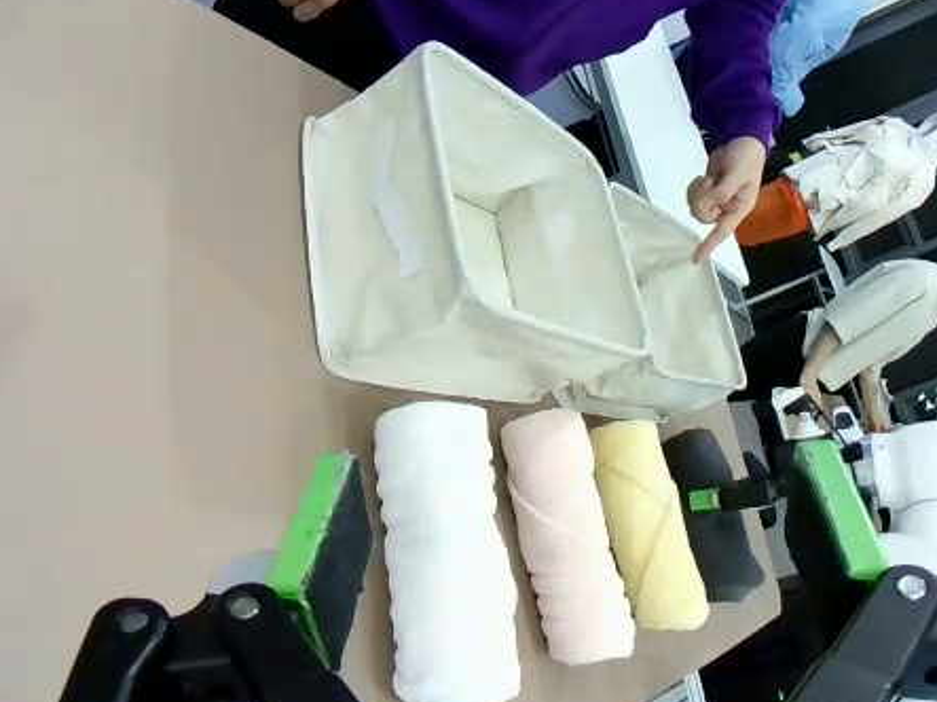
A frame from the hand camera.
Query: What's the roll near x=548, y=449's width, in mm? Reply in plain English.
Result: The span of the roll near x=548, y=449 from edge to edge is 74 mm.
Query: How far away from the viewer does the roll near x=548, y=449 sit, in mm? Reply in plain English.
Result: The distance between the camera and the roll near x=548, y=449 comes out to 620 mm.
